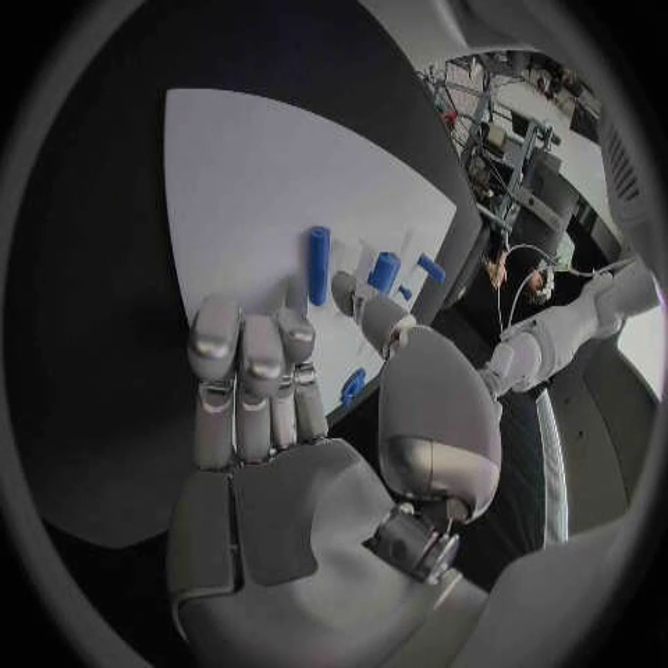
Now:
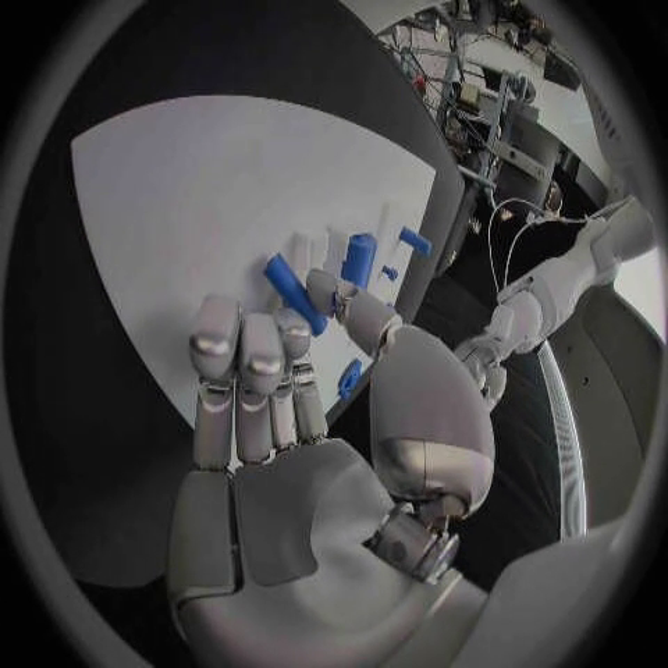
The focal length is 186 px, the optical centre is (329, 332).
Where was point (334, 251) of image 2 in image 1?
[364, 261]
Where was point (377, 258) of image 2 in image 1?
[398, 276]
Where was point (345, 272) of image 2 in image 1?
[372, 280]
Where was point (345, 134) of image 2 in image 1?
[386, 163]
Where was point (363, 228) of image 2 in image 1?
[390, 248]
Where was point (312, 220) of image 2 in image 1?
[349, 230]
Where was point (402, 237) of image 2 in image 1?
[420, 262]
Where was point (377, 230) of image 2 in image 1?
[401, 252]
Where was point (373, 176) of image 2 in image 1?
[403, 203]
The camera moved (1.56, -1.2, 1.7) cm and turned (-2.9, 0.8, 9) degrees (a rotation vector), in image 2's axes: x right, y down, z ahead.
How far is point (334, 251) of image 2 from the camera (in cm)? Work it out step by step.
Match in image 1: (364, 261)
Lens distortion: too large to triangulate
Depth by eye ≈ 15.8 cm
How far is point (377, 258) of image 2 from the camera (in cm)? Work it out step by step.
Match in image 1: (398, 276)
Lens distortion: too large to triangulate
Depth by eye ≈ 21.1 cm
